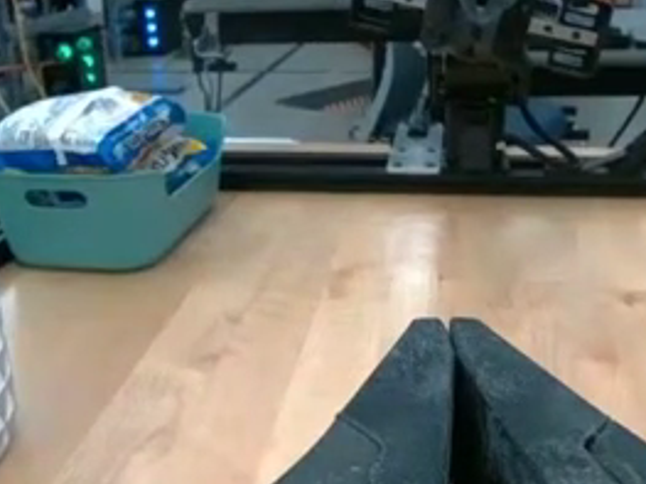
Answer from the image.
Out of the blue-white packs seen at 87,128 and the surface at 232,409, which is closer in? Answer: the surface at 232,409
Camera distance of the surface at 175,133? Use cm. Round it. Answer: roughly 66 centimetres
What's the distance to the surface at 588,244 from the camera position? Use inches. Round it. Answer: roughly 24 inches
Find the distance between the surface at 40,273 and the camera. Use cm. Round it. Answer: roughly 61 centimetres
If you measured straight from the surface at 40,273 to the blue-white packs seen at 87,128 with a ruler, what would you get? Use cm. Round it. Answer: roughly 12 centimetres
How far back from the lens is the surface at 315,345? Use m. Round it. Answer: roughly 0.49 metres
